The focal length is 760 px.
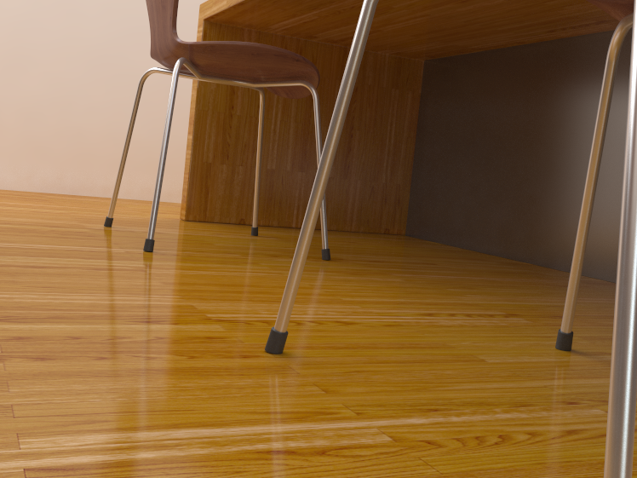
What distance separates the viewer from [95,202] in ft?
8.11

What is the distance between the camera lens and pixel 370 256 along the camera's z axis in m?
1.67

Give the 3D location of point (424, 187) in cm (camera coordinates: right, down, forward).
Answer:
(33, -16, 233)

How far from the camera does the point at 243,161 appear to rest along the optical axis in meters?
2.15

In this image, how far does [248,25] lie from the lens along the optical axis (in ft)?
6.81

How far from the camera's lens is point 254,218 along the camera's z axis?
1868mm

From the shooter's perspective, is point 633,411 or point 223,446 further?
point 223,446

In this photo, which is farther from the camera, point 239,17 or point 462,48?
point 462,48

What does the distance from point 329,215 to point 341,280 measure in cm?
105

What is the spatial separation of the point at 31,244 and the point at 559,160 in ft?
3.98

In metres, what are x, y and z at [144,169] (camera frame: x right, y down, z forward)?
(-0.66, -0.26, 2.82)

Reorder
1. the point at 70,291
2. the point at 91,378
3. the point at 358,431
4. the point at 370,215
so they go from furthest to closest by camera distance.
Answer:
the point at 370,215 → the point at 70,291 → the point at 91,378 → the point at 358,431

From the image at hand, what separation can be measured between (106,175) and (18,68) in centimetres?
48

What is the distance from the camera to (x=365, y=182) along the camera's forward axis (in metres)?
2.33

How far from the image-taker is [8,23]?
8.39 feet

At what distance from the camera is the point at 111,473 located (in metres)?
0.41

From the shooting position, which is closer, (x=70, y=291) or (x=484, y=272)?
(x=70, y=291)

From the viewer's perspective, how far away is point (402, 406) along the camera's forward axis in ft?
1.95

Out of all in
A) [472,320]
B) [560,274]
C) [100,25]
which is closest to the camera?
[472,320]

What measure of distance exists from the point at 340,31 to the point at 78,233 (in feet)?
2.99

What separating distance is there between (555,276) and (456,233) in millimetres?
538

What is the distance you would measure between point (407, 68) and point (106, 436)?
2.03 m

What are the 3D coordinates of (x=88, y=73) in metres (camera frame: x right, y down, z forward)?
(-0.83, -0.60, 2.69)
